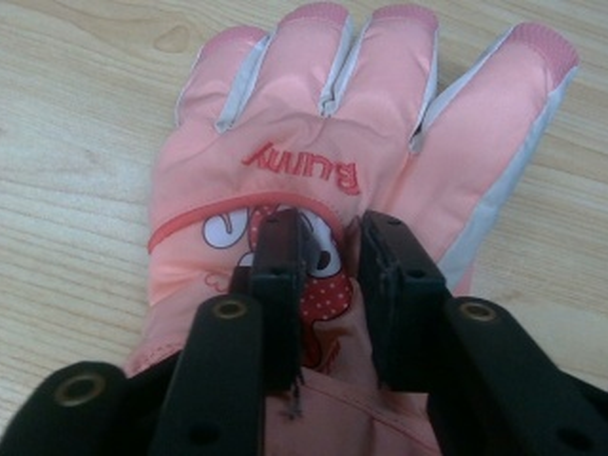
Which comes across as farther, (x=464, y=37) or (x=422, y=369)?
(x=464, y=37)

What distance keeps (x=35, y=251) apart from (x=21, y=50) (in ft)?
0.256

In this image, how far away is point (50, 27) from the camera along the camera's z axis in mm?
149

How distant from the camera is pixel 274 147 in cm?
10.3

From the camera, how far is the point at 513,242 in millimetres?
148

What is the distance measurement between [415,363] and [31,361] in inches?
4.03

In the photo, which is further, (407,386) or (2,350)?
(2,350)

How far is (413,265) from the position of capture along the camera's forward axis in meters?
0.079

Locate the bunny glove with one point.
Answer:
(333, 171)

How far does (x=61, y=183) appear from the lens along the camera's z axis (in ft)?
0.424

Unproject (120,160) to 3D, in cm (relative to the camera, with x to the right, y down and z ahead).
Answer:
(-6.1, -2.3, 13.5)

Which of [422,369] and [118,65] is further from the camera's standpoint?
[118,65]

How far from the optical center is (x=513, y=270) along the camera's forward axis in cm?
14.4

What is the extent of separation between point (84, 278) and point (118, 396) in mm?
77

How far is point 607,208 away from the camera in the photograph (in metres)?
0.160

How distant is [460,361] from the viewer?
6.4 centimetres

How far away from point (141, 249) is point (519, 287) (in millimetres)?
125

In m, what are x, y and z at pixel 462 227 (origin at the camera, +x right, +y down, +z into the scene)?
(0.041, 0.000, 0.107)
